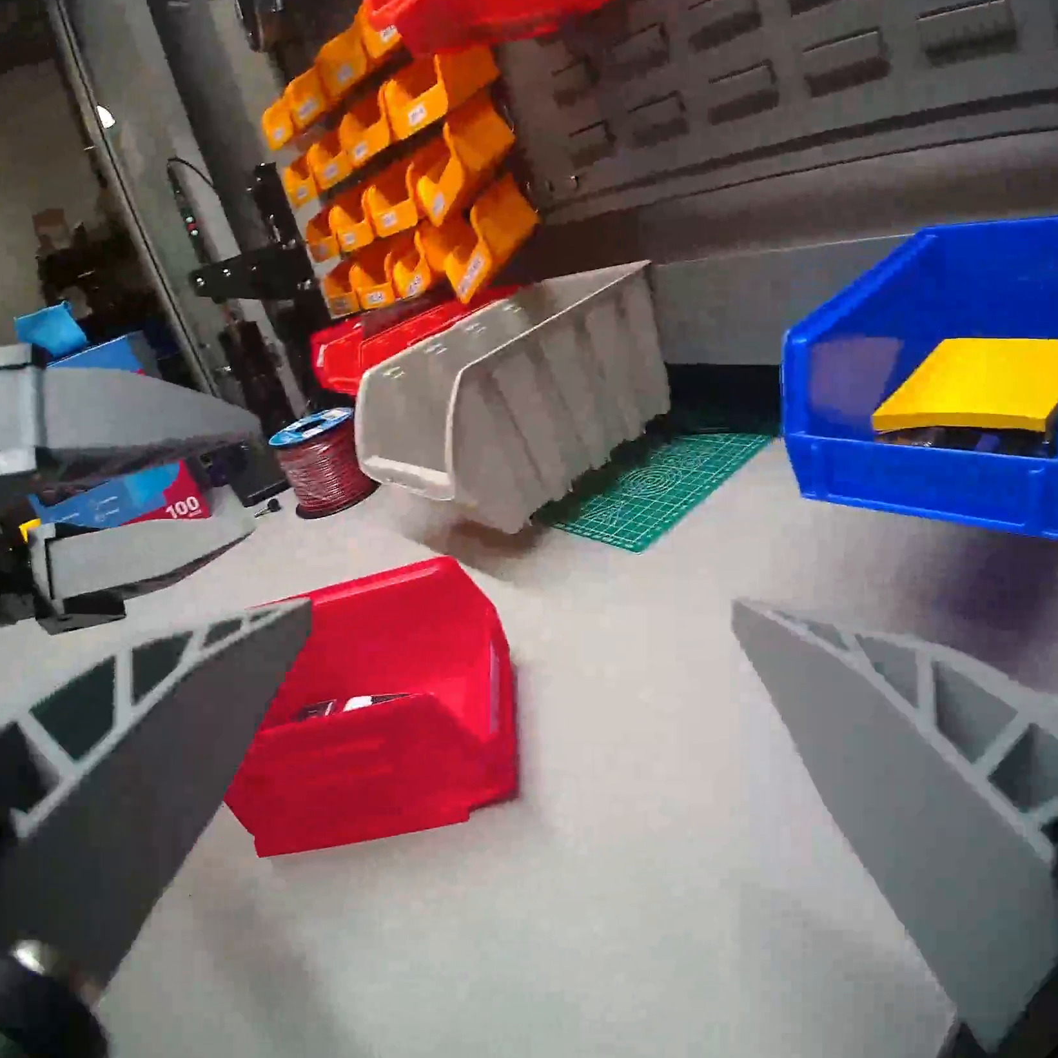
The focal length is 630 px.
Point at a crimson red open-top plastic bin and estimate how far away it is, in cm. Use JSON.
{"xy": [398, 766], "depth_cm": 25.1}
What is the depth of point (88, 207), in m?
2.35
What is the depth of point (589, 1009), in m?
0.18
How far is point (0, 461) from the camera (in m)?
0.14
